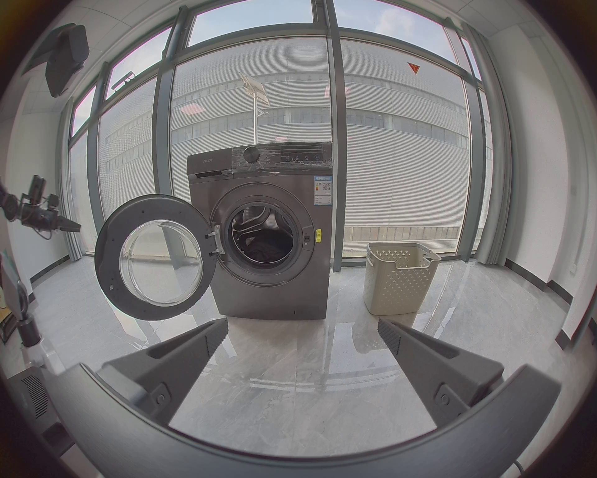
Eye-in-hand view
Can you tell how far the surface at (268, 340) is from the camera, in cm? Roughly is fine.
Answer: About 69 cm
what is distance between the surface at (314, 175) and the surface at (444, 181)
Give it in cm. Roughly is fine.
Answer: About 140 cm
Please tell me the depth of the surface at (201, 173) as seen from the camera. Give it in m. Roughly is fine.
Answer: About 0.56 m
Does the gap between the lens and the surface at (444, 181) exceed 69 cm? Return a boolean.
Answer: True
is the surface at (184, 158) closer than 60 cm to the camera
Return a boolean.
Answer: False
